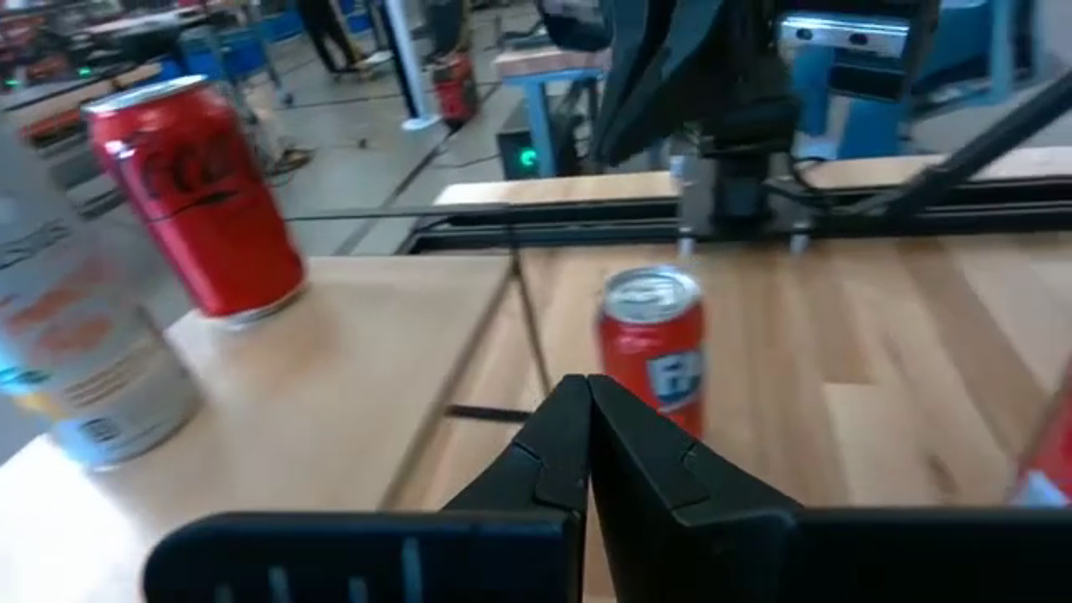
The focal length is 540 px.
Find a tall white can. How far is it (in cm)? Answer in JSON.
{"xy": [94, 374], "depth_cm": 21.4}
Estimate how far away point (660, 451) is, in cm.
7.2
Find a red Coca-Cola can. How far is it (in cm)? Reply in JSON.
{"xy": [164, 126], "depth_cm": 25.1}
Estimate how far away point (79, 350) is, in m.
0.208
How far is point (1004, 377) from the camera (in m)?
0.369
